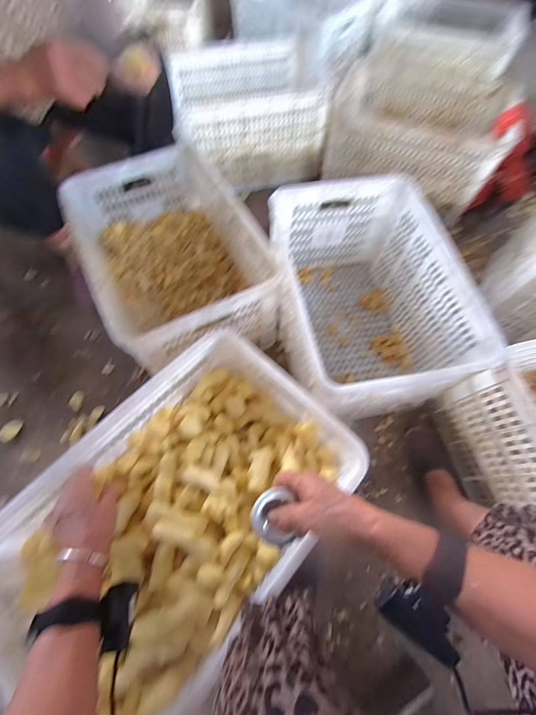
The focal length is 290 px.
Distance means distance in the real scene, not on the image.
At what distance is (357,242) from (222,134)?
1.830ft

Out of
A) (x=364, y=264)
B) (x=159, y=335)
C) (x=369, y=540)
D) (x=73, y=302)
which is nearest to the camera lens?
(x=369, y=540)

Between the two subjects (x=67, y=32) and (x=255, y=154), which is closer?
(x=67, y=32)

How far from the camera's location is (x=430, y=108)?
40.82 inches

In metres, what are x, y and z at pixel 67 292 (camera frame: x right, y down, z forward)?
(-0.604, -0.195, 0.887)

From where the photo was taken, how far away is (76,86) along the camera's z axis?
0.508 m

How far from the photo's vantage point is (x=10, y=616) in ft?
1.357

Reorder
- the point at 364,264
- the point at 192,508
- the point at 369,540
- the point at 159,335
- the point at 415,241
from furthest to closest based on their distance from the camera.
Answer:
the point at 364,264
the point at 415,241
the point at 159,335
the point at 192,508
the point at 369,540

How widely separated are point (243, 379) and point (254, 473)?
194 millimetres

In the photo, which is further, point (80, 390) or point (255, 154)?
point (255, 154)

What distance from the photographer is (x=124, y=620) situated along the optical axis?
13.98 inches

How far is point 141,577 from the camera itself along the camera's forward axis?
0.420m

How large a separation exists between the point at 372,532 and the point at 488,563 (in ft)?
0.324

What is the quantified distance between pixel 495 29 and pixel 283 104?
109.4 cm

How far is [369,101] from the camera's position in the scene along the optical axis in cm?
106.7

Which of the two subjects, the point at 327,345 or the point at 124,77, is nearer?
the point at 124,77

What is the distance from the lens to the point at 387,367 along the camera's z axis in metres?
0.813

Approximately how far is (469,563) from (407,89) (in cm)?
138.9

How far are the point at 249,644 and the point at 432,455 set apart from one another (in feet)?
1.959

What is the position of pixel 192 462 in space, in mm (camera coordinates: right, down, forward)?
(-137, 190, 532)

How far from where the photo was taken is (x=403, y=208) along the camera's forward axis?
753 mm

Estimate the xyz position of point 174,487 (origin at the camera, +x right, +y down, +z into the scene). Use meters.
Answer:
(-0.157, 0.218, 0.494)

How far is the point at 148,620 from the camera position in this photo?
403 millimetres
